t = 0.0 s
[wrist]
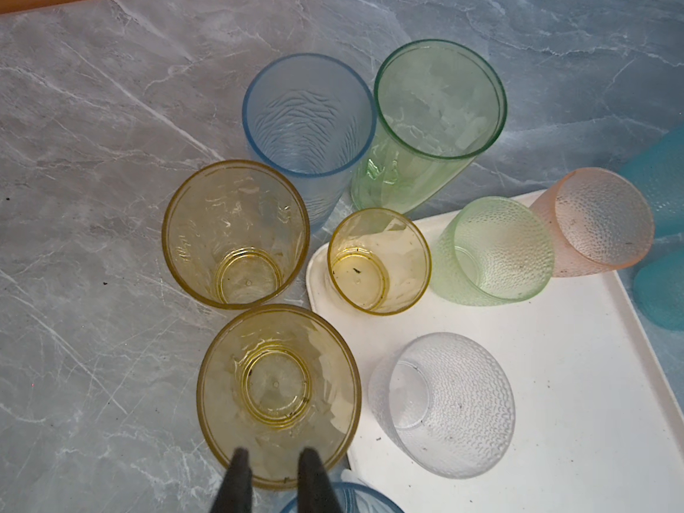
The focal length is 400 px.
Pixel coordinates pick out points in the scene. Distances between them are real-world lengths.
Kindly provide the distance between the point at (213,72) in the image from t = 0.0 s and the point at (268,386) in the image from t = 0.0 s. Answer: approx 301 mm
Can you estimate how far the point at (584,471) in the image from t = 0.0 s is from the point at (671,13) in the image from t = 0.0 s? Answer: About 477 mm apart.
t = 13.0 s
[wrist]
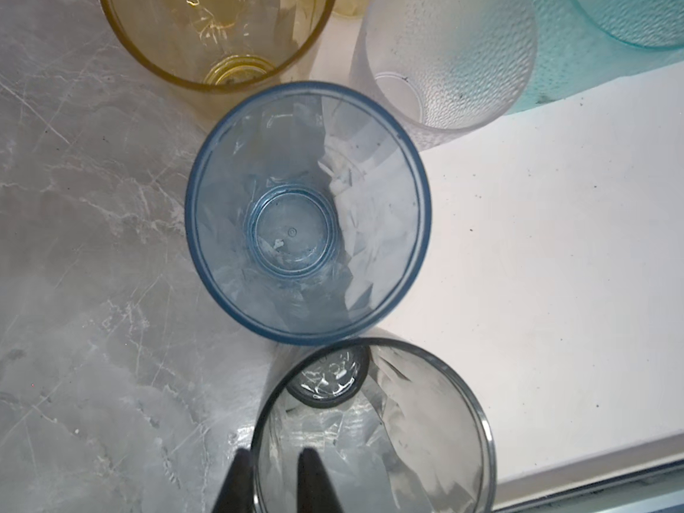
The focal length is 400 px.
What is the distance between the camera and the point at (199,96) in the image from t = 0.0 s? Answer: The camera is 388 mm from the point at (199,96) in the image from t = 0.0 s.
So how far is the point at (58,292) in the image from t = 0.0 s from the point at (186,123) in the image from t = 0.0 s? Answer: My estimate is 192 mm.
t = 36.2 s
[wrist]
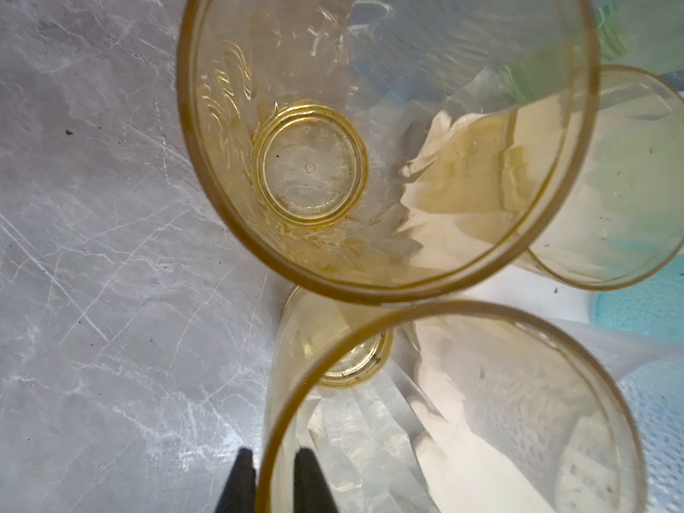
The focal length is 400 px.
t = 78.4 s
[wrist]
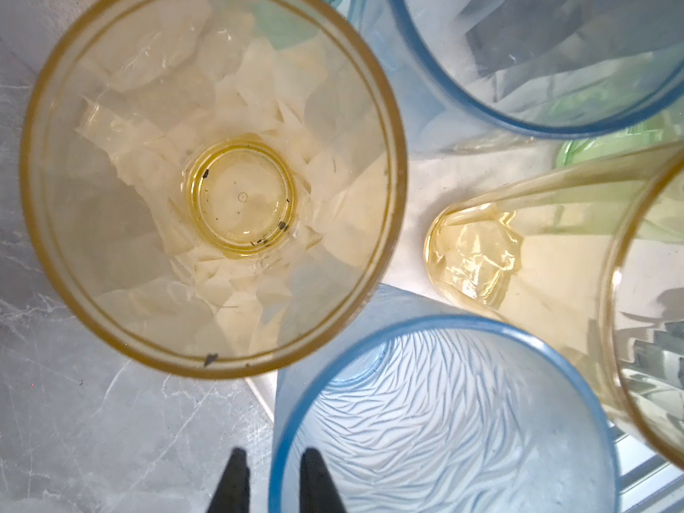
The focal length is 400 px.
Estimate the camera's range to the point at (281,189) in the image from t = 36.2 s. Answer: Approximately 212 mm.
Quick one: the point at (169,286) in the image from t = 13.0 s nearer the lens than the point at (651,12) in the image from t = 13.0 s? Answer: No
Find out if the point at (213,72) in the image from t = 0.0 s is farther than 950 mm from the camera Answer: No
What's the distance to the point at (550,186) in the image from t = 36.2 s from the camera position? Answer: Depth: 89 mm.
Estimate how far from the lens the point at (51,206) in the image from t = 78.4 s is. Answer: Close to 76 mm.
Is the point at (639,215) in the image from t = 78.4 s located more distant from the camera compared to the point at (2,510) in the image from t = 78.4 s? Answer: No
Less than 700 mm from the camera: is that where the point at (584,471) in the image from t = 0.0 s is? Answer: Yes
